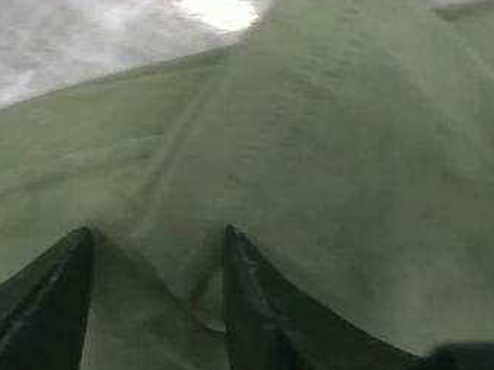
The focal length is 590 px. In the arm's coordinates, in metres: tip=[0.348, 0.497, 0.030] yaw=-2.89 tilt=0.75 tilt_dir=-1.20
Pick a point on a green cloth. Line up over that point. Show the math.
Green cloth: pixel (430, 166)
Spot straight below the gripper: (155, 243)
Gap right in the image: about 0.066 m
Gap up in the image: about 0.021 m
Image right, in the arm's axes = (cos(yaw), sin(yaw)) = (cos(-2.89), sin(-2.89)) = (-0.969, -0.249)
Image up, in the arm's axes = (-sin(yaw), cos(yaw)) = (0.249, -0.969)
Move = gap right * image right + gap up * image up = 0.066 * (-0.969, -0.249) + 0.021 * (0.249, -0.969) = (-0.059, -0.037) m
Target = tip + move = (0.348, 0.497) + (-0.059, -0.037) = (0.289, 0.460) m
Distance to move = sqrt((-0.059)^2 + (-0.037)^2) = 0.070 m
Already lined up (within 0.02 m)? 0.070 >= 0.02, so no
